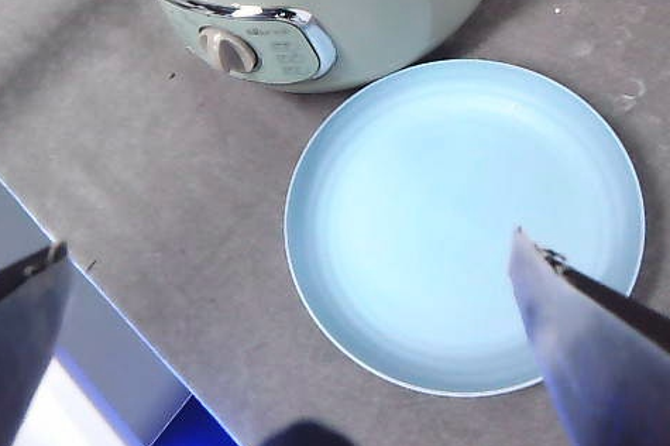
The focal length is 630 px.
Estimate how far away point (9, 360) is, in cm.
8.8
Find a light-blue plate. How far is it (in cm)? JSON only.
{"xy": [450, 153], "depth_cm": 40.3}
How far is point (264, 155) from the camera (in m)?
0.450
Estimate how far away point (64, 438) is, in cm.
7.0
